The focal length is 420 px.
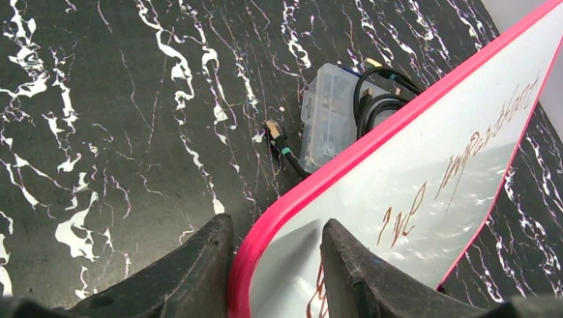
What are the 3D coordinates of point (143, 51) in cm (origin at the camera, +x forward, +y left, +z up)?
(43.5, 14.2, 11.0)

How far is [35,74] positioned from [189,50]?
0.155 m

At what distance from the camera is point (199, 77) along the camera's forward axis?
1.494ft

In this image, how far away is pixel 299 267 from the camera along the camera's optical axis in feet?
0.501

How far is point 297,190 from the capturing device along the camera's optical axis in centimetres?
13.4

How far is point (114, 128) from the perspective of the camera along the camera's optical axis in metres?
0.386

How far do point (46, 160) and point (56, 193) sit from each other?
3.0cm

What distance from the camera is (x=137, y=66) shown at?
42.5cm

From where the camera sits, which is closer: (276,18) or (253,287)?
(253,287)

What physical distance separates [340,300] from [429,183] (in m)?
0.161

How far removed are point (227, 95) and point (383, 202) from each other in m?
0.304

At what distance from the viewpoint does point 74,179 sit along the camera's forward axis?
1.148 ft

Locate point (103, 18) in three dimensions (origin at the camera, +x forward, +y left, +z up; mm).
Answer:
(430, 181, 143)

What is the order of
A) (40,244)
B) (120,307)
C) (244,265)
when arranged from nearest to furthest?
(120,307) < (244,265) < (40,244)

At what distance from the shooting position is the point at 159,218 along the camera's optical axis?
0.369 meters

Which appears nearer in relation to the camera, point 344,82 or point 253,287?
point 253,287

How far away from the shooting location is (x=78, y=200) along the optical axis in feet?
1.128

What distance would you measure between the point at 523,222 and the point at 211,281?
2.140 feet

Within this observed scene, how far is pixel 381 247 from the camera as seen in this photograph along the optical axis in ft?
0.733

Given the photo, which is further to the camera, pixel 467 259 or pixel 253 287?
pixel 467 259

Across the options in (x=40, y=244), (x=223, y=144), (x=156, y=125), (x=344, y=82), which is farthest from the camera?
(x=344, y=82)

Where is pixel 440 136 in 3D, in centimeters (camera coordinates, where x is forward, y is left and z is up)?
(21.6, -8.2, 1.1)

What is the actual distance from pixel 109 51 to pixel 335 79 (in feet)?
0.819
